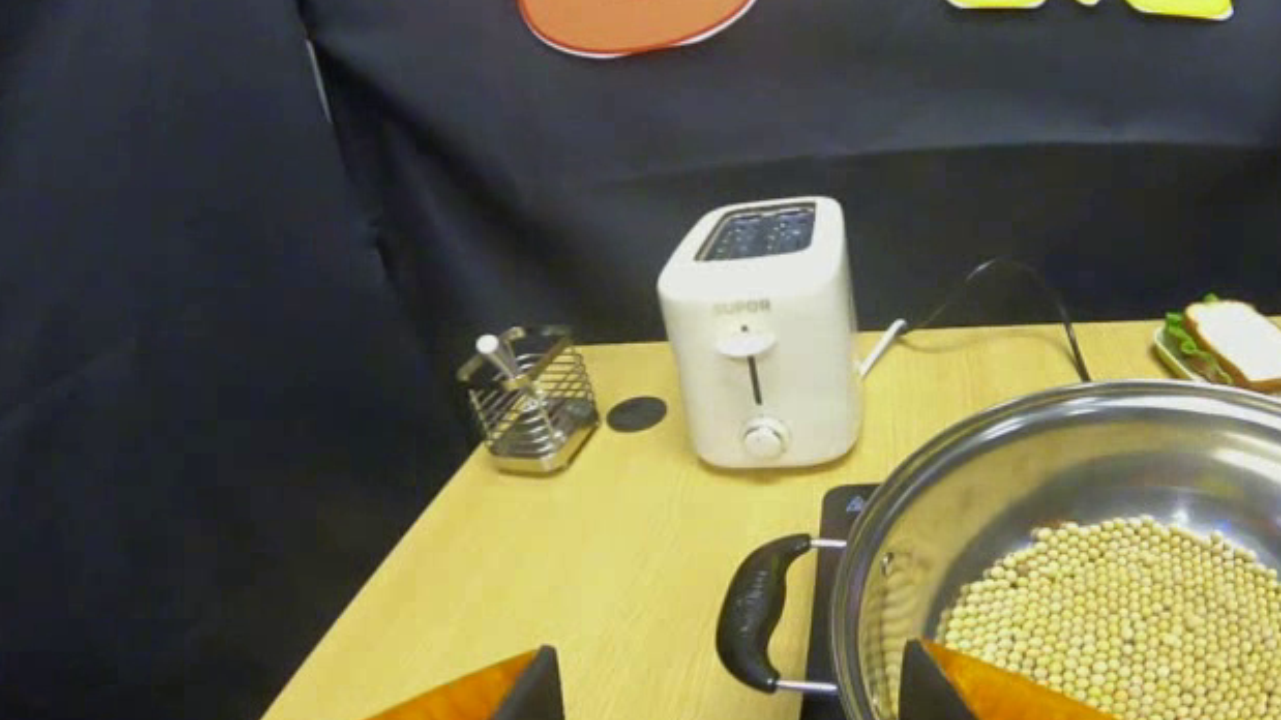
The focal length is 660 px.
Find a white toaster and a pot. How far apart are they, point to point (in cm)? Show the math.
White toaster: pixel (752, 284), depth ≈ 39.5 cm
Pot: pixel (1219, 460), depth ≈ 29.4 cm
Gap across the image ≈ 28.3 cm
Depth gap = 39.5 - 29.4 = 10.1 cm
Total distance = sqrt(gap across the image^2 + depth gap^2) = sqrt(28.3^2 + 10.1^2) = 30.0 cm
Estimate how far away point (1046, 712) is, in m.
0.103
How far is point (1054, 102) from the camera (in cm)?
57.3
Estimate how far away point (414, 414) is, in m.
0.721
